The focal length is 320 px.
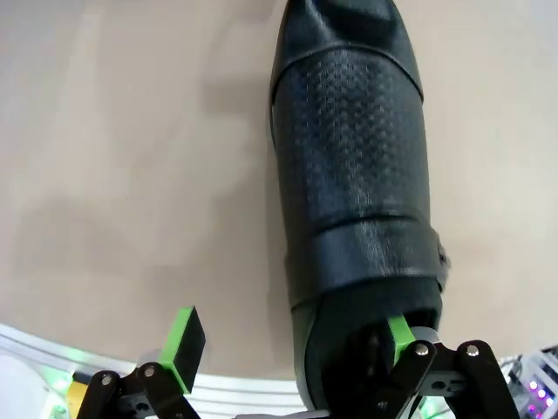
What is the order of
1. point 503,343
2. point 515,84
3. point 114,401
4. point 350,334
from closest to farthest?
point 114,401, point 350,334, point 515,84, point 503,343

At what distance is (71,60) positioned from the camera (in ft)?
0.474

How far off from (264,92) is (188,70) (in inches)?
1.76

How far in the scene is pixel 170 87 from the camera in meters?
0.159

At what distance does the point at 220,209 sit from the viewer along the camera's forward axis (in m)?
0.184

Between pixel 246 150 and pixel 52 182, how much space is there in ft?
0.420

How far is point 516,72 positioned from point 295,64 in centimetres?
18.6

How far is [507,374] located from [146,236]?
722 mm

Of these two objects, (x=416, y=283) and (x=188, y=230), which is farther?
(x=188, y=230)

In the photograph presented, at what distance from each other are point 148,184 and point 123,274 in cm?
6.5

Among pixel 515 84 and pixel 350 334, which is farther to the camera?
pixel 515 84

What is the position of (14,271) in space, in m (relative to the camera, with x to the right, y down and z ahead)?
(-0.204, 0.043, 0.177)

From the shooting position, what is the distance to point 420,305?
0.362 ft

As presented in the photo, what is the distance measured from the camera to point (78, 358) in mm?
362

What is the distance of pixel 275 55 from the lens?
0.529ft

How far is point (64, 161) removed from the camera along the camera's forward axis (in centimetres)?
16.2

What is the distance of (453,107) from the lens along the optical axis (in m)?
0.181

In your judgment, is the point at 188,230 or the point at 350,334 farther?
the point at 188,230

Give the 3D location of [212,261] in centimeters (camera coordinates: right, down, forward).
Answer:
(-4.3, 2.9, 19.3)

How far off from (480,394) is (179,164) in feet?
0.581

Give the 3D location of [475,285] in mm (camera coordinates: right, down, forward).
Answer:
(165, 60, 229)

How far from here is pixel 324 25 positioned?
12.6 cm

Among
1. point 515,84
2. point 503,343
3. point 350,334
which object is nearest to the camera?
point 350,334
